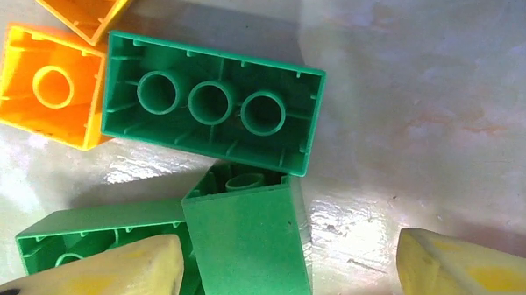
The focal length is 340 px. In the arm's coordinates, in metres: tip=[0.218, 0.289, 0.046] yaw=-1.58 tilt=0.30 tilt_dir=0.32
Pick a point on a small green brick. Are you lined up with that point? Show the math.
Small green brick: pixel (250, 249)
Where the gripper would land: (290, 240)
Offset right in the image: about -0.012 m
Offset up in the image: about -0.004 m
Image right, in the arm's axes = (cos(yaw), sin(yaw)) = (cos(-1.58), sin(-1.58)) = (-0.009, -1.000)
Image up, in the arm's axes = (-sin(yaw), cos(yaw)) = (1.000, -0.009)
Move = offset right * image right + offset up * image up = -0.012 * (-0.009, -1.000) + (-0.004) * (1.000, -0.009) = (-0.004, 0.012) m
New position = tip + move = (0.218, 0.289) + (-0.004, 0.012) = (0.214, 0.301) m
Distance to move = sqrt((-0.004)^2 + 0.012^2) = 0.013 m
Lined up (within 0.02 m)? 0.013 < 0.02, so yes
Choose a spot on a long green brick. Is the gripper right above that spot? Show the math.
Long green brick: pixel (209, 103)
Where the gripper would land: (290, 240)
Offset right in the image: about -0.026 m
Offset up in the image: about 0.038 m
Image right, in the arm's axes = (cos(yaw), sin(yaw)) = (cos(-1.58), sin(-1.58)) = (-0.009, -1.000)
Image up, in the arm's axes = (-sin(yaw), cos(yaw)) = (1.000, -0.009)
Move = offset right * image right + offset up * image up = -0.026 * (-0.009, -1.000) + 0.038 * (1.000, -0.009) = (0.038, 0.026) m
New position = tip + move = (0.218, 0.289) + (0.038, 0.026) = (0.256, 0.315) m
Distance to move = sqrt(0.038^2 + 0.026^2) = 0.046 m
Lined up (within 0.02 m)? 0.046 >= 0.02, so no
